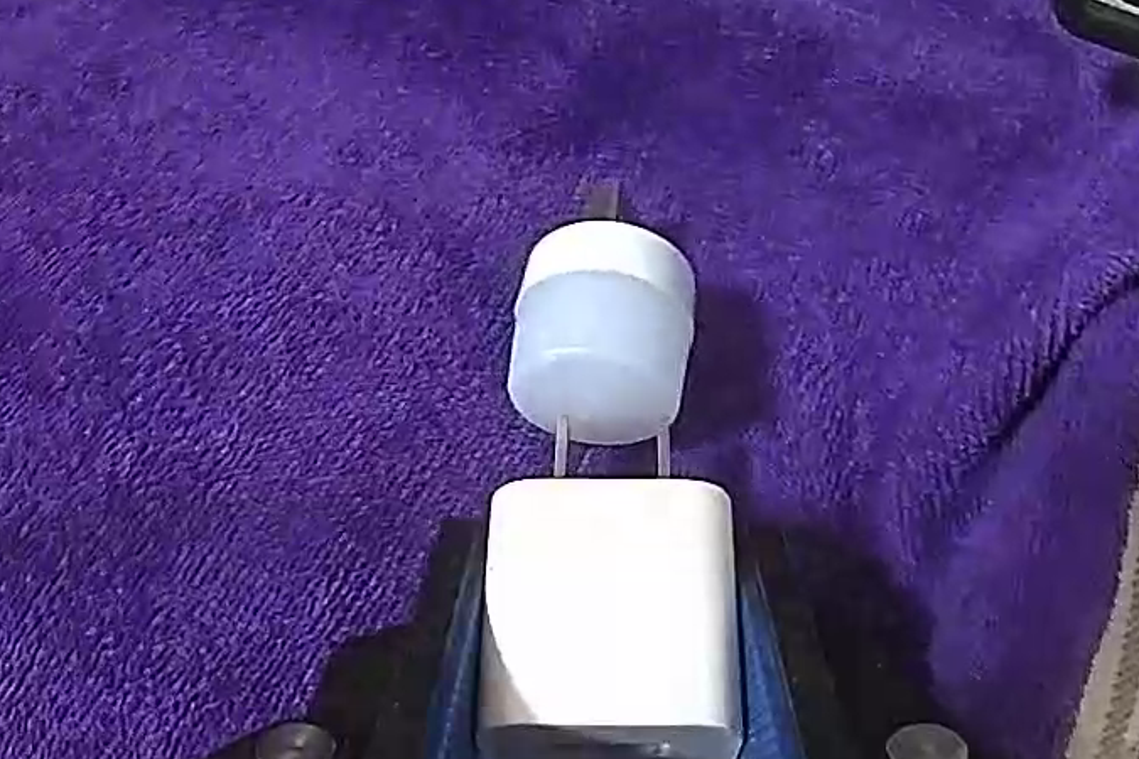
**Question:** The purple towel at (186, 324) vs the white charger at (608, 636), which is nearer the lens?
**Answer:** the white charger

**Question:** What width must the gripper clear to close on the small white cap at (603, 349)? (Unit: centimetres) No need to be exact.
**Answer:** about 2 cm

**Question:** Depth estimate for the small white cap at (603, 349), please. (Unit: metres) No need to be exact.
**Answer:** about 0.12 m

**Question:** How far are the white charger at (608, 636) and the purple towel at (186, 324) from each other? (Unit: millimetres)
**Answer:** about 84 mm

